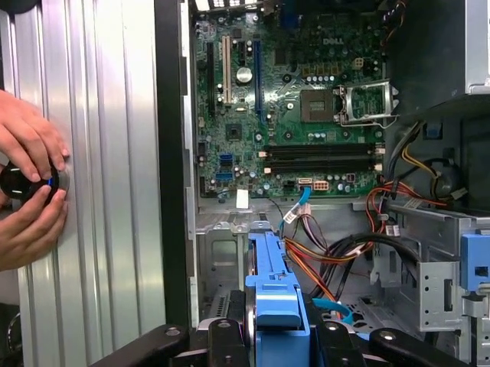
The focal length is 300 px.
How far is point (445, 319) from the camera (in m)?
0.26
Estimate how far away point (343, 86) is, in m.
0.39
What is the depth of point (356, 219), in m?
0.41
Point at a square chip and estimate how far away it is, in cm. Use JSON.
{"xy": [317, 102], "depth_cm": 39.5}
